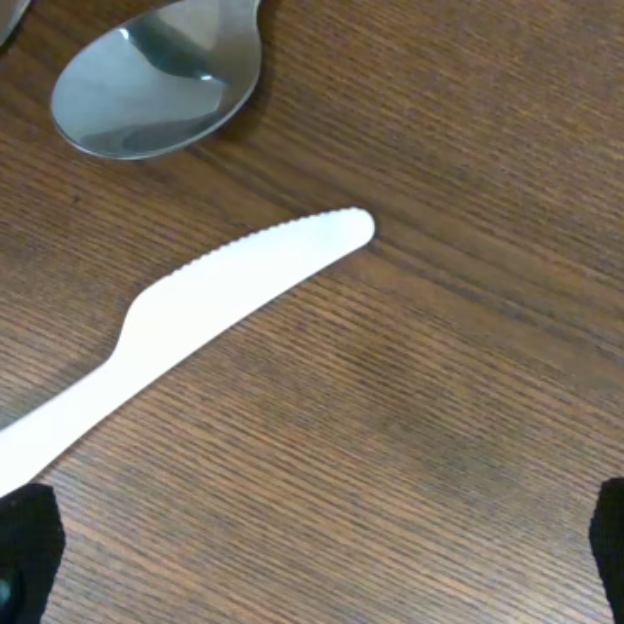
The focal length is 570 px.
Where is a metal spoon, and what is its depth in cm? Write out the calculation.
Pixel: (153, 85)
Edges: (57, 121), (259, 43)
Span in pixels = √((259 - 57)² + (121 - 43)²) = 217 px
True span ≈ 5.9 cm
Depth = focal length × true span / span in pixels = 570 × 5.9 / 217 = 15.5 cm
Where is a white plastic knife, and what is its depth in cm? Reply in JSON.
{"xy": [215, 292], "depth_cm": 16.0}
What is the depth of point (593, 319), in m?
0.161
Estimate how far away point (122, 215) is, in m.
0.165
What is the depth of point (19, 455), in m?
0.159
